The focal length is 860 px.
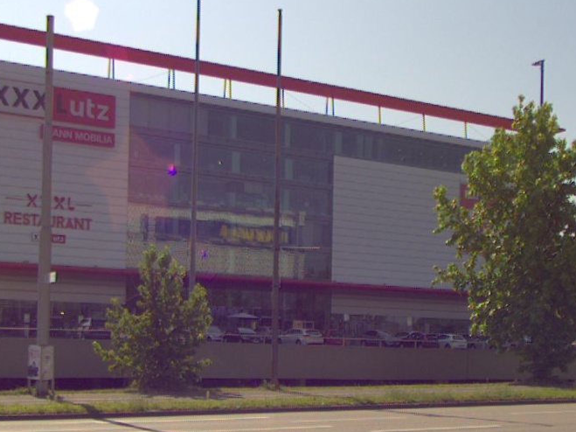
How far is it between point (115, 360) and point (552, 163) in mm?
17057

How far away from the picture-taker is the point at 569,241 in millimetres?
29635

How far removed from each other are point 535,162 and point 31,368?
20.6 metres

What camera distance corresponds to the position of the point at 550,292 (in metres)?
32.3

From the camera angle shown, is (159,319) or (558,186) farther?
(558,186)

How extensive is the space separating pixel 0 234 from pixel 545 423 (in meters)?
71.0

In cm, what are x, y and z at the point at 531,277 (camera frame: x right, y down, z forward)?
(928, 234, 3350)

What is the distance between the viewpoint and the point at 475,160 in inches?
1295

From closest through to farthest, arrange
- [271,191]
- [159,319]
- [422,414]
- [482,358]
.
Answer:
[422,414]
[159,319]
[271,191]
[482,358]

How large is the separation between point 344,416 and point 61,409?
20.0ft

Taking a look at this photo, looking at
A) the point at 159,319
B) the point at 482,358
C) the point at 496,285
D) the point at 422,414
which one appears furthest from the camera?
the point at 482,358

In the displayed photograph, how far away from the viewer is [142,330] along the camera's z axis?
25.4 meters

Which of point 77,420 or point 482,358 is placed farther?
point 482,358

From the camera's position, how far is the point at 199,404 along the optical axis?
19401 millimetres

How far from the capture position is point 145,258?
2606 cm

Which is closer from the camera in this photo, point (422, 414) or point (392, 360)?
point (422, 414)

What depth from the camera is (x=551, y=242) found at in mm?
32830

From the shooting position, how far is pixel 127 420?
16.2m

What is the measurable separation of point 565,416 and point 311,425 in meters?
5.27

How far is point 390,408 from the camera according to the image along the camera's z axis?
63.3 ft

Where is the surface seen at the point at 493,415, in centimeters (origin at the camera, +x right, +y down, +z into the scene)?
(410, 385, 1712)

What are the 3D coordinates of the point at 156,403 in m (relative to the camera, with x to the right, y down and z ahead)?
(-3.00, 4.09, 19.11)

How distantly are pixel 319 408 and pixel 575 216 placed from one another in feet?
56.2
